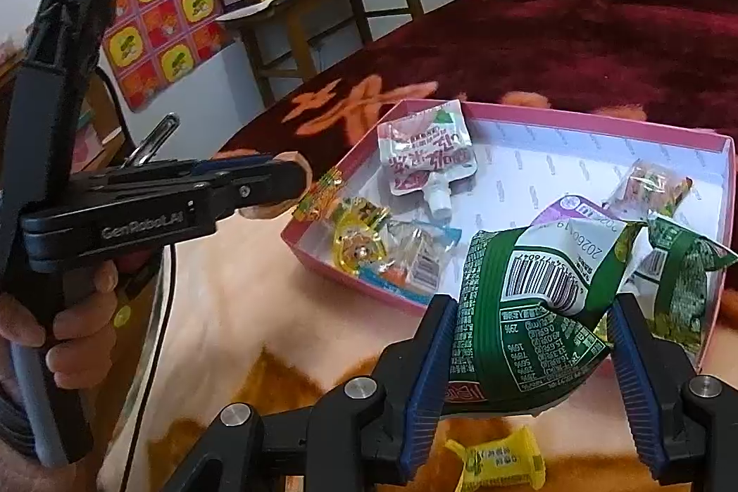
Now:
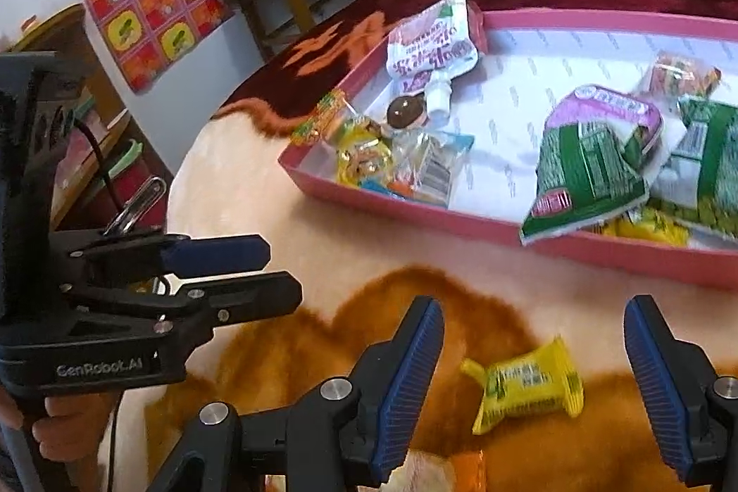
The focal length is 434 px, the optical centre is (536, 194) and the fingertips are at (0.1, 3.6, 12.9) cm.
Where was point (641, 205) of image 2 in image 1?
[605, 315]
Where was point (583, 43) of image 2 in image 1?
[567, 141]
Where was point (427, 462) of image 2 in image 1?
out of view
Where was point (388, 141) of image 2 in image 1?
[382, 228]
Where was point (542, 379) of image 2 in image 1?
[512, 460]
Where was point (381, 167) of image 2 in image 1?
[375, 254]
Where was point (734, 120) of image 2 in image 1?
[692, 249]
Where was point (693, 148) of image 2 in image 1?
[653, 271]
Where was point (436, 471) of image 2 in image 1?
out of view
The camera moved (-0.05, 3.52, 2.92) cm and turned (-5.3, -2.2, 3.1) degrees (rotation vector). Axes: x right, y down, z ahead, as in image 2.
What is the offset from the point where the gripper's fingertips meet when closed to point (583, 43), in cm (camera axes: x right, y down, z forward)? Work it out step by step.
Same point in image 1: (567, 141)
Lens distortion: too large to triangulate
Estimated depth ≈ 29.8 cm
Right of the camera ≈ 3.3 cm
Down from the camera ≈ -10.9 cm
Offset = (right, down, depth) - fingertips = (3.3, -10.9, 29.8) - (0.1, 3.6, 12.9) = (3.2, -14.5, 16.9) cm
Is that point where the fingertips would close? no
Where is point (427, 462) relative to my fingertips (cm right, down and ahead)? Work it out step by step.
Same point in image 1: out of view, so can't triangulate
Estimated depth ≈ 13.1 cm
Right of the camera ≈ -4.0 cm
Down from the camera ≈ 9.7 cm
Offset = (right, down, depth) - fingertips = (-4.0, 9.7, 13.1) - (0.1, 3.6, 12.9) = (-4.1, 6.1, 0.2) cm
Is that point where the fingertips would close? no
